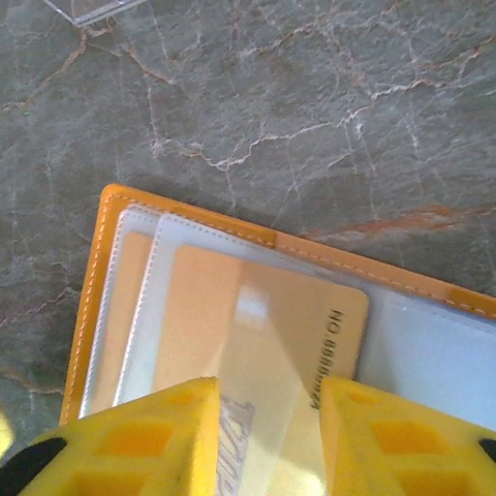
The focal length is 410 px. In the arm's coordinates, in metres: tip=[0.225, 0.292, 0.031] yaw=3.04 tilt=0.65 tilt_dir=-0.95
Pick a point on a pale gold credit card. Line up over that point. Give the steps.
Pale gold credit card: pixel (245, 331)
Where the gripper would land: (282, 388)
Gap right in the image ≈ -0.010 m
Gap up in the image ≈ 0.014 m
Image right, in the arm's axes = (cos(yaw), sin(yaw)) = (cos(3.04), sin(3.04)) = (-0.995, 0.101)
Image up, in the arm's axes = (-sin(yaw), cos(yaw)) = (-0.101, -0.995)
Move = gap right × image right + gap up × image up = -0.010 × (-0.995, 0.101) + 0.014 × (-0.101, -0.995) = (0.009, -0.015) m
Target = tip + move = (0.225, 0.292) + (0.009, -0.015) = (0.234, 0.277) m
Distance to move = √(0.009² + (-0.015)²) = 0.017 m
Lined up before moving (within 0.02 m)? 0.017 < 0.02, so yes
